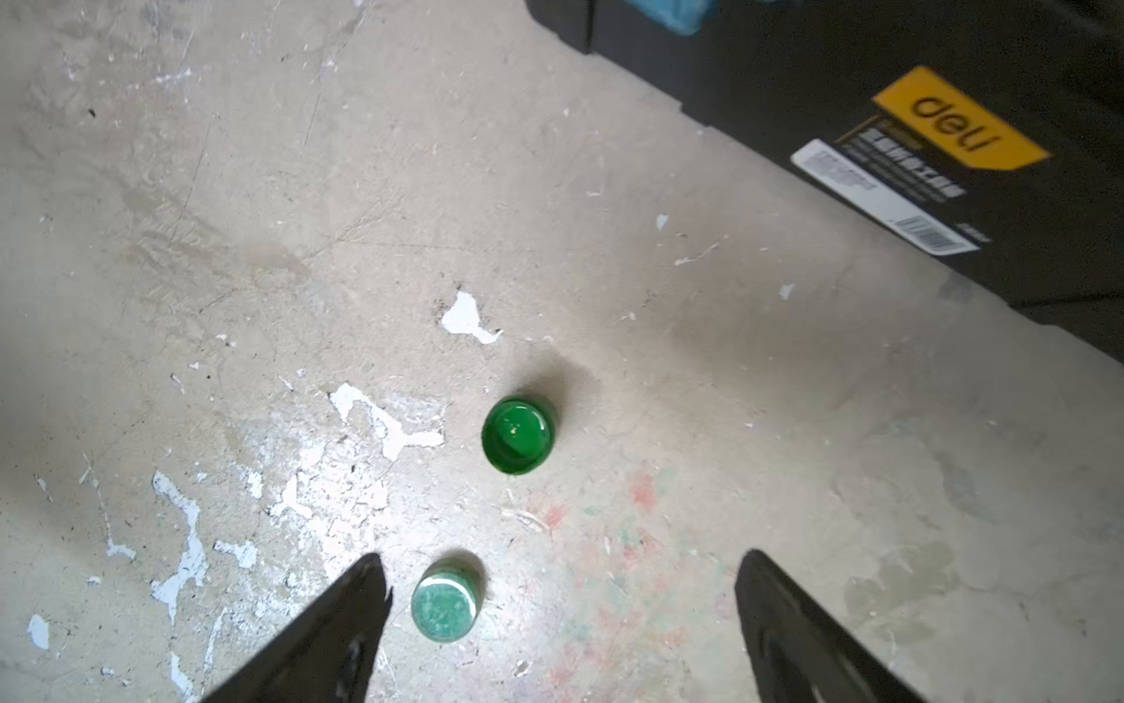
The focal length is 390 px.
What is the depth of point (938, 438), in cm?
19.8
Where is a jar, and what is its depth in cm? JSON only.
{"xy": [520, 436], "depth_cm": 17.5}
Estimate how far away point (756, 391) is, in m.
0.200
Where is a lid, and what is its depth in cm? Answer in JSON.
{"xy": [444, 608], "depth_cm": 19.2}
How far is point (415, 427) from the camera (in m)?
0.204
